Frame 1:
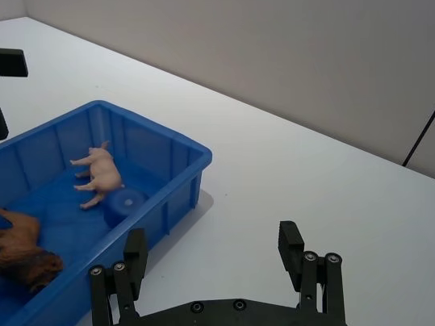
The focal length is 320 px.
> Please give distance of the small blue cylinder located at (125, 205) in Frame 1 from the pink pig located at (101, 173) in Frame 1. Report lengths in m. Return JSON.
{"result_m": 0.058}
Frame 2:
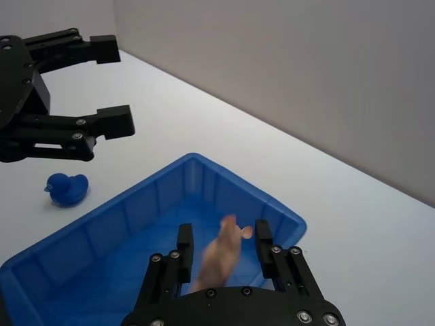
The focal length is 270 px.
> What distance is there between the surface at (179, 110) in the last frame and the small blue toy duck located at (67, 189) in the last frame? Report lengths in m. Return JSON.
{"result_m": 0.293}
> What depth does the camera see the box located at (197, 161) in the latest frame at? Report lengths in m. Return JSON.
{"result_m": 0.356}
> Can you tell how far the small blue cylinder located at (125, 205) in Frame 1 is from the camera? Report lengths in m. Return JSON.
{"result_m": 0.315}
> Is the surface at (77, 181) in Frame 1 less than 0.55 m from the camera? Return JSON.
{"result": true}
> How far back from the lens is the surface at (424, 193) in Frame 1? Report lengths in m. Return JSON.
{"result_m": 0.424}
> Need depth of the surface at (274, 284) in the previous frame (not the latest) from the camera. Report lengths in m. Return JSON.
{"result_m": 0.303}
